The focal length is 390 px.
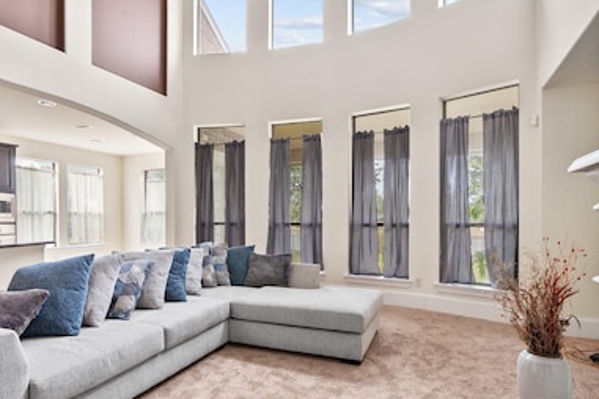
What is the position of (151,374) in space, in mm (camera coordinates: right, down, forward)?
(-904, 1070, 2281)

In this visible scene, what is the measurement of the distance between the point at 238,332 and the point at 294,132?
3188mm

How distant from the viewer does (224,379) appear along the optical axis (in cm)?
252

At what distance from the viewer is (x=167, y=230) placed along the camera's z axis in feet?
19.0

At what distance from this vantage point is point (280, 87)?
5.55 metres

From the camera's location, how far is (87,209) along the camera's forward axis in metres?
7.47

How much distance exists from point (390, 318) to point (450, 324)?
1.92 feet

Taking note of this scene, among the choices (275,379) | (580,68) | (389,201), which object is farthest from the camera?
(389,201)

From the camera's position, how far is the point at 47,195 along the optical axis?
6.84m

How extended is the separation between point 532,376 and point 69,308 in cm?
252

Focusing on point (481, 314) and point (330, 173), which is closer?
point (481, 314)

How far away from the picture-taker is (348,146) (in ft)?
16.9

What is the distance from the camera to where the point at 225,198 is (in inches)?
228

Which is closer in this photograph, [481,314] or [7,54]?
[7,54]

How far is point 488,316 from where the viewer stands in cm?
411

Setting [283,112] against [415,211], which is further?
[283,112]

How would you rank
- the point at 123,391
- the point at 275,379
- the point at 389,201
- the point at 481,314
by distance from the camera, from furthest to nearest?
the point at 389,201 → the point at 481,314 → the point at 275,379 → the point at 123,391

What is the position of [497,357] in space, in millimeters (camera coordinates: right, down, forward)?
(1521, 1229, 3027)

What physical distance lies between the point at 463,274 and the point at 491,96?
6.51 ft

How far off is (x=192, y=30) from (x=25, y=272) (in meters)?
4.67

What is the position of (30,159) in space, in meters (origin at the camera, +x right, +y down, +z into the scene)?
(-4.66, -0.68, 6.58)

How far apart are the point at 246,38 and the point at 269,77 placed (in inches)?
29.4

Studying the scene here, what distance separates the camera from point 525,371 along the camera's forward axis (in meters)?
2.05
